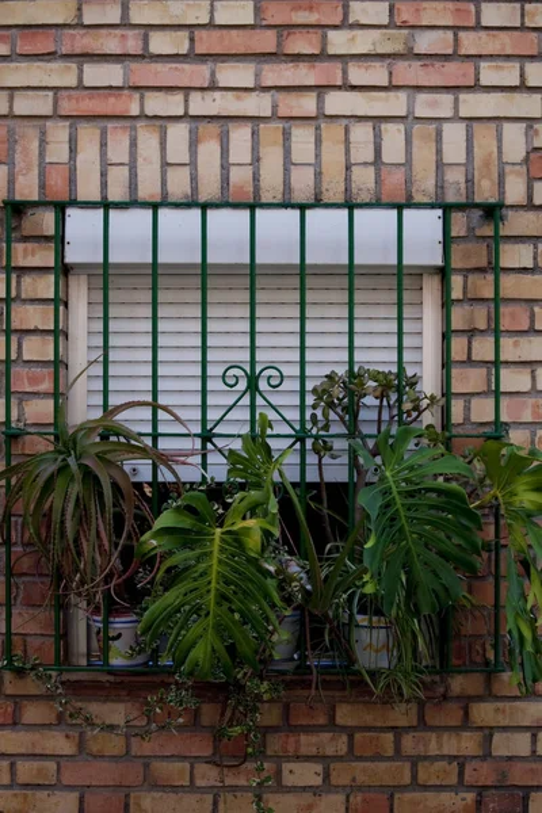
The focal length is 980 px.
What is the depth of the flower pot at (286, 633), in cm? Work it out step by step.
Opposite edges: (292, 610), (283, 661)
True size ≈ 14.9 cm
Apparent size = √((292 - 283)² + (661 - 610)²) = 52 px
Depth = focal length · true size / apparent size = 980 · 14.9 / 52 = 280.8 cm
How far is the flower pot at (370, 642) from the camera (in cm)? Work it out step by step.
Opposite edges: (373, 616), (373, 671)
True size ≈ 15.8 cm
Apparent size = 671 - 616 = 55 px
Depth = focal length · true size / apparent size = 980 · 15.8 / 55 = 281.5 cm
